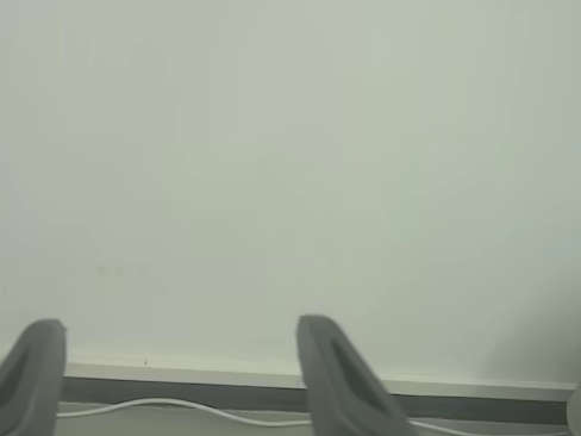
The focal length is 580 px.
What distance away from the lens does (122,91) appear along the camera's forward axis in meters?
0.598

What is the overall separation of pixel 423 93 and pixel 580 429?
1.404 feet

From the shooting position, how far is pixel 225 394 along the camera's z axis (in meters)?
0.785

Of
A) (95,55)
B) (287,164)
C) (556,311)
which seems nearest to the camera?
(95,55)

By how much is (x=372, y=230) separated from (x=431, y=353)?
0.223 meters

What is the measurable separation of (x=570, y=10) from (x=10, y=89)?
56.6 centimetres

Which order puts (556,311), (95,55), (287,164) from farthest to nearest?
(556,311)
(287,164)
(95,55)

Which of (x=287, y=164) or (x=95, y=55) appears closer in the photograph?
(x=95, y=55)

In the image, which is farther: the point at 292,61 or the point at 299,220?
the point at 299,220

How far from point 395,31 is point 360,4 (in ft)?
0.152

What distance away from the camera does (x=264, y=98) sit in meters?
0.628

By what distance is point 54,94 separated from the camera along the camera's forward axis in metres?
0.586

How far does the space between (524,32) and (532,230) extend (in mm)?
236

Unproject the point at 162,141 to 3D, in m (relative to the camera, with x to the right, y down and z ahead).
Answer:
(-0.136, -0.083, 0.628)

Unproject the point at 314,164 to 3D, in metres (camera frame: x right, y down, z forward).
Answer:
(0.026, -0.058, 0.671)

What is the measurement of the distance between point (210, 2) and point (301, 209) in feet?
0.799

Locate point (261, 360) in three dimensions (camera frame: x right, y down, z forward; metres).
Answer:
(-0.037, 0.193, 0.784)

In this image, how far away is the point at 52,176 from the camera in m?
0.623

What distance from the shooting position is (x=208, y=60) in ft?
1.975

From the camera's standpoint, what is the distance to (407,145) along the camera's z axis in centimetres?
68.0

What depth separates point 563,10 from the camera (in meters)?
0.644

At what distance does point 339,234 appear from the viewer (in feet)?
2.349
